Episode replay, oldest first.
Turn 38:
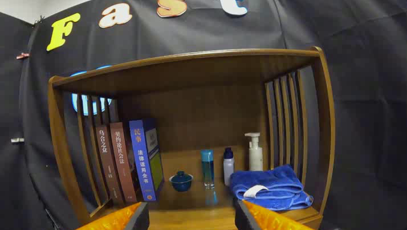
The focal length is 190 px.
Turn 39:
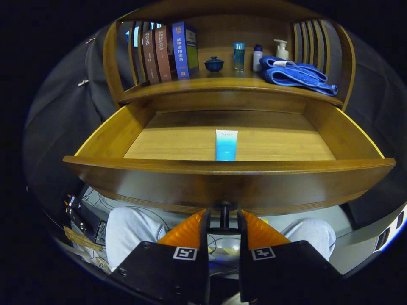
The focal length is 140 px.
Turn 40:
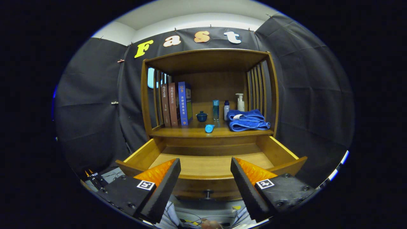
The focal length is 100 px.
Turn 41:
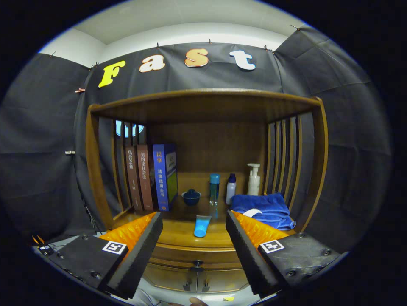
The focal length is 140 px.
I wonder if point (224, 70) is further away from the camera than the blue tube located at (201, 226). yes
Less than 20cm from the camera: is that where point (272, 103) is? no
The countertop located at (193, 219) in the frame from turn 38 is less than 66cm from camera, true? yes
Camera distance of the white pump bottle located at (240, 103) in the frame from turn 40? 58.9cm
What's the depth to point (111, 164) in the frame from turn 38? 49.2cm
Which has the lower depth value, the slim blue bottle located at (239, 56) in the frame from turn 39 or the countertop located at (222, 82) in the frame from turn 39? the countertop
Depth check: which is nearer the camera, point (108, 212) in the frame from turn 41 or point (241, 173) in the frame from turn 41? point (108, 212) in the frame from turn 41
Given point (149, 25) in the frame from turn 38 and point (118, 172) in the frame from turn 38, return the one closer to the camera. point (118, 172) in the frame from turn 38
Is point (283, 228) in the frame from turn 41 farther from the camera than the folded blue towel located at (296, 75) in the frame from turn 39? yes
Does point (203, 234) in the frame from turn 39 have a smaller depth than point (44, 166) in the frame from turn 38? yes
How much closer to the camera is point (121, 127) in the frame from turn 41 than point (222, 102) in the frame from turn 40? 29.0cm
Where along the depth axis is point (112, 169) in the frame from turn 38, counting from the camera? 49.2cm
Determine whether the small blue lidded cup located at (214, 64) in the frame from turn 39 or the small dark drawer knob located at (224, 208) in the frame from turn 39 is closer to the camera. the small dark drawer knob
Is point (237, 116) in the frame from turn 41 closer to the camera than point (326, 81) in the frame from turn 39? no
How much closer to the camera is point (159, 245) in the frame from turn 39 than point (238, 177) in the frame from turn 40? 3.0cm
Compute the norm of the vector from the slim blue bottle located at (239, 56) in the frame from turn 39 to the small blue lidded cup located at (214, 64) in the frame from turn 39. 10.6cm
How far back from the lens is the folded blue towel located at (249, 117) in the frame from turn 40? 42.7cm
